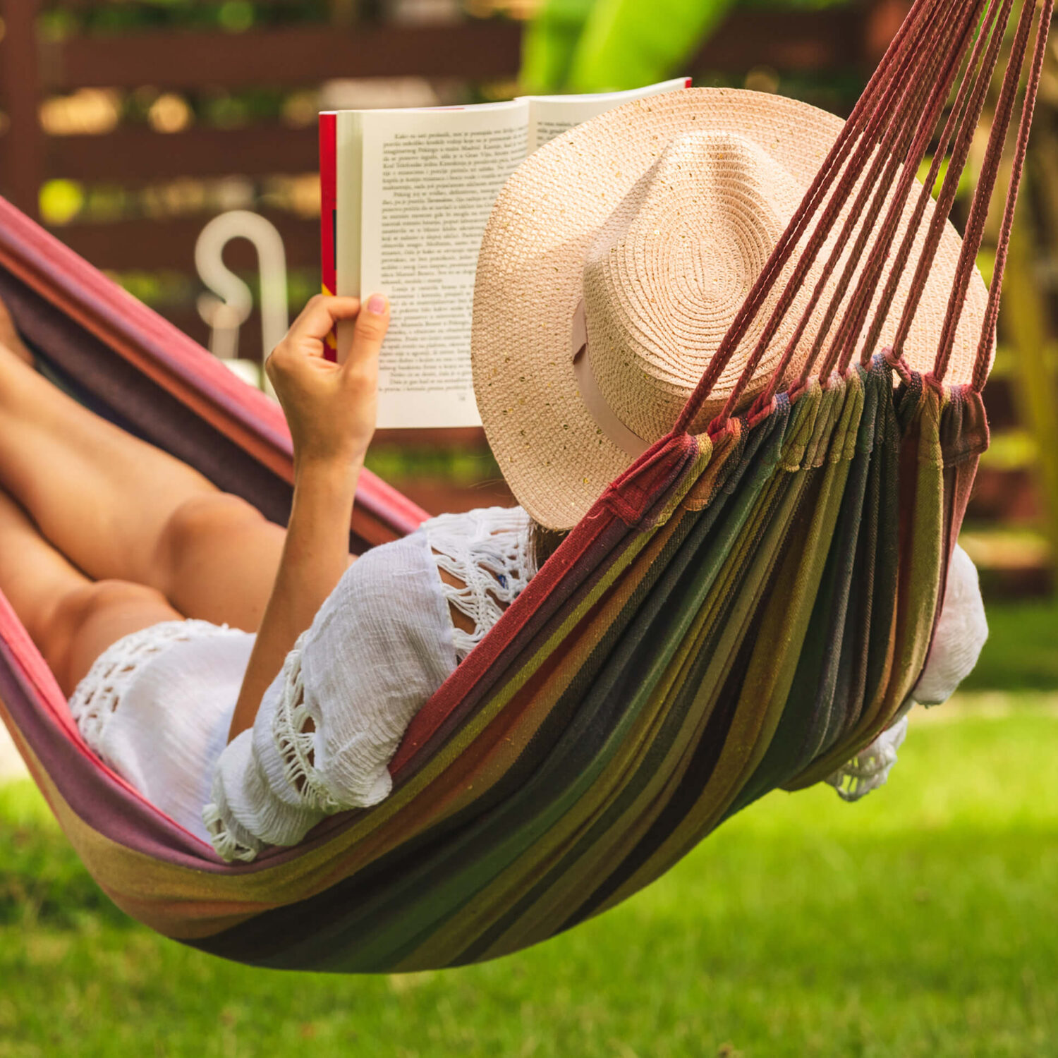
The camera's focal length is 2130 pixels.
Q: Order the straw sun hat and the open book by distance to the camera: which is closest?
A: the straw sun hat
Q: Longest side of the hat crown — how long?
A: 0.19 metres
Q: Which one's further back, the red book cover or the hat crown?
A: the red book cover
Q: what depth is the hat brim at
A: 1.36 metres
